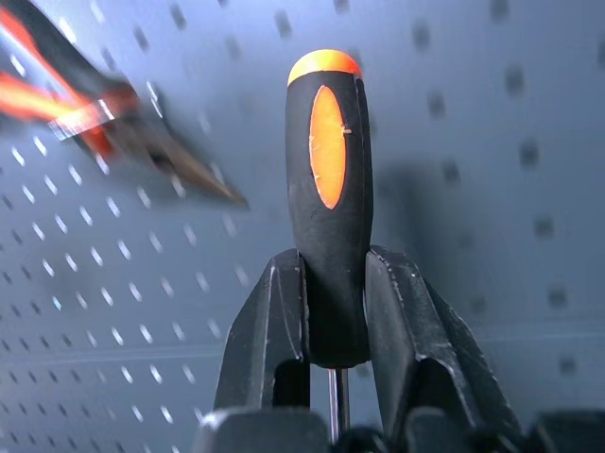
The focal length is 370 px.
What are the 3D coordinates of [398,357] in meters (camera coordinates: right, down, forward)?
(0.018, 0.024, 0.067)

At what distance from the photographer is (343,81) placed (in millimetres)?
91

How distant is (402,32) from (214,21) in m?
0.082

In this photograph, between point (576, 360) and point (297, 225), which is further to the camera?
point (576, 360)

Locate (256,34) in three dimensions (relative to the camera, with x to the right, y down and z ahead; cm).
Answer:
(-2.0, -8.5, 16.1)

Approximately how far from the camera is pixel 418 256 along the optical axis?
0.555 ft

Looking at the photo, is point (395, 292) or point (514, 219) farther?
point (514, 219)

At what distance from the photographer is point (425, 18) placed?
0.142 meters

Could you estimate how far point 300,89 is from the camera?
92mm

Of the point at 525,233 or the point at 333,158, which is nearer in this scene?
the point at 333,158

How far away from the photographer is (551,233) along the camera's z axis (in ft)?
0.495

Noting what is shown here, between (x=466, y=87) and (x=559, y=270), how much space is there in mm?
86

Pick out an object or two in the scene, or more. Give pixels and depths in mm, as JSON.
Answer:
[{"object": "screwdriver", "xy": [327, 190], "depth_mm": 90}]

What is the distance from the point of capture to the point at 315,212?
90 mm

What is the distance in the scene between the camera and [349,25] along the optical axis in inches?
5.92

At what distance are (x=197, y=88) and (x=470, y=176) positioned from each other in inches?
5.08

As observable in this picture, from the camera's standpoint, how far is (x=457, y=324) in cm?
6.9
